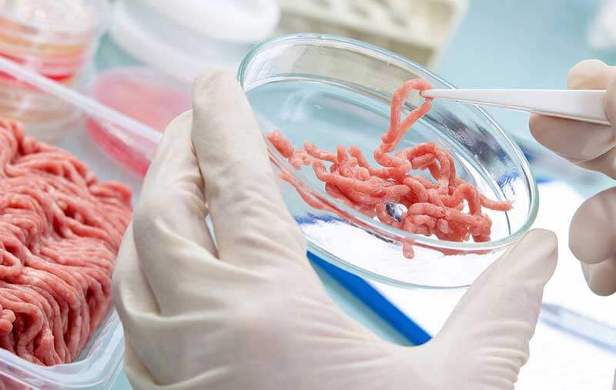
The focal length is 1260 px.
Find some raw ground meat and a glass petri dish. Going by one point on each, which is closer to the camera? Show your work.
Raw ground meat: at (396, 180), depth ≈ 34.5 cm
Glass petri dish: at (360, 117), depth ≈ 39.6 cm
Compare the depths: 34.5 < 39.6
Closer to the camera: raw ground meat
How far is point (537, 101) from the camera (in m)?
0.34
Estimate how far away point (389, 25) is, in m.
0.58
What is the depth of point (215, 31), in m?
0.52
